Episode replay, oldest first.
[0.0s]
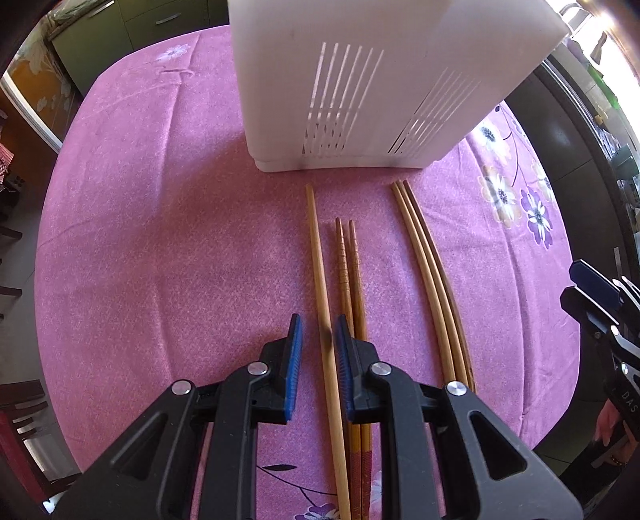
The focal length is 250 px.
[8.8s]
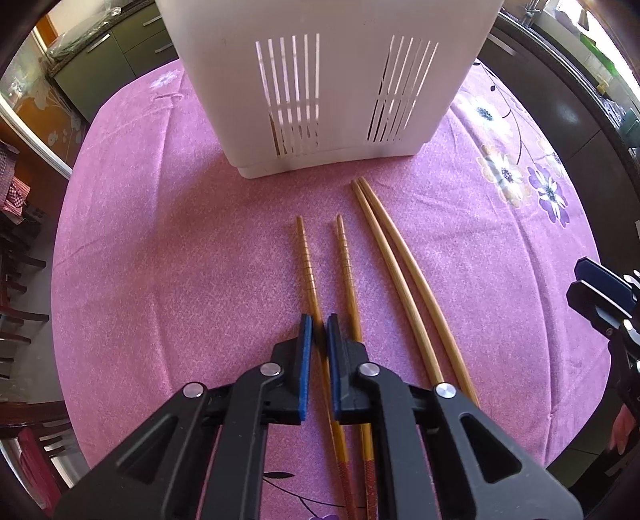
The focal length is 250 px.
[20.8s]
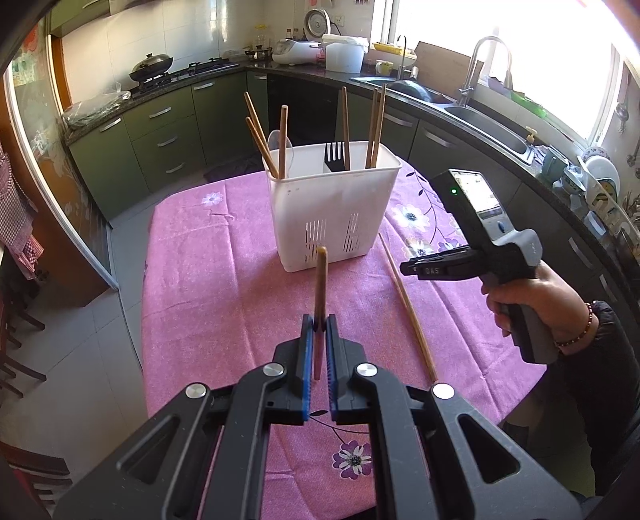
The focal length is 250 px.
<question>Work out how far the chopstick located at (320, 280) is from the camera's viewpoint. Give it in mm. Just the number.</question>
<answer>130</answer>
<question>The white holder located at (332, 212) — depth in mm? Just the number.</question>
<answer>267</answer>
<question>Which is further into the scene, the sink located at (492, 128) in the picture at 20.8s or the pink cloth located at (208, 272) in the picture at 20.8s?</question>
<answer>sink</answer>
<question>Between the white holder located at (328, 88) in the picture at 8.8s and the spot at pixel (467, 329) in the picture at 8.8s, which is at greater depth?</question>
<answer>spot at pixel (467, 329) in the picture at 8.8s</answer>
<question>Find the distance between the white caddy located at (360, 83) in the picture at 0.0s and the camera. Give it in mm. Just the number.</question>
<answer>81</answer>
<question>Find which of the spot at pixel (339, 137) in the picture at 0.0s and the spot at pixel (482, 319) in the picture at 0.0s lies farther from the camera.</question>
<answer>spot at pixel (482, 319) in the picture at 0.0s</answer>
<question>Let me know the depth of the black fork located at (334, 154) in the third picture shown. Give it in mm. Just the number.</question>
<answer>273</answer>
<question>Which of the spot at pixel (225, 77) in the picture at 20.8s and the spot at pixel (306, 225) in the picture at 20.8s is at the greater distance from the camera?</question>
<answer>spot at pixel (225, 77) in the picture at 20.8s</answer>
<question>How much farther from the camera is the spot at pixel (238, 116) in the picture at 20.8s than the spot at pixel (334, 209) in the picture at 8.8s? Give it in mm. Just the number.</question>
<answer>1356</answer>
